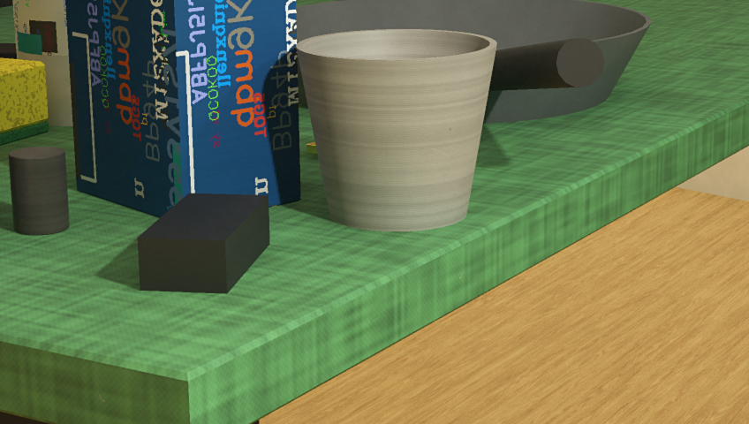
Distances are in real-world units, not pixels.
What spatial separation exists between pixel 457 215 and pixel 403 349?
2.676m

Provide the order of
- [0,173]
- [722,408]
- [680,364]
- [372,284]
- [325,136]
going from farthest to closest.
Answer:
1. [680,364]
2. [722,408]
3. [0,173]
4. [325,136]
5. [372,284]

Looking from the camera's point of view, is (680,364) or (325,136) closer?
(325,136)

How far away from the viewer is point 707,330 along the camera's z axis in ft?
11.390

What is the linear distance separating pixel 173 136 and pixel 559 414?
2.381m

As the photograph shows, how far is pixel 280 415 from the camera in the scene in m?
3.043

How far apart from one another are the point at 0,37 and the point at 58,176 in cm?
59.0

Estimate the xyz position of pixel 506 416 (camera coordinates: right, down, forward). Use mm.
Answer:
(239, 370, 3024)

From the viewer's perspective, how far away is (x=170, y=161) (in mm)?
725

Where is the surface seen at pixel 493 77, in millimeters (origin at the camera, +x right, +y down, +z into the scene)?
(61, -69, 861)

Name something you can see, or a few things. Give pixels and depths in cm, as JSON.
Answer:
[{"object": "cylinder", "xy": [39, 190], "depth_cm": 71.0}, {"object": "cup", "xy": [397, 123], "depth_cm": 69.3}]

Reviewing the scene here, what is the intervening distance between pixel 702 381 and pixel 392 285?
262.3 centimetres

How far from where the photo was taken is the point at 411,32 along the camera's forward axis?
2.500 ft

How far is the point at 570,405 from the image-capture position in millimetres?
3074

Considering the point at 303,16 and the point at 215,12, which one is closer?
the point at 215,12

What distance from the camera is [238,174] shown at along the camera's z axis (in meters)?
0.740

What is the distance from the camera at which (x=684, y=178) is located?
914 mm

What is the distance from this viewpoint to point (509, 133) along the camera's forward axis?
0.905 metres
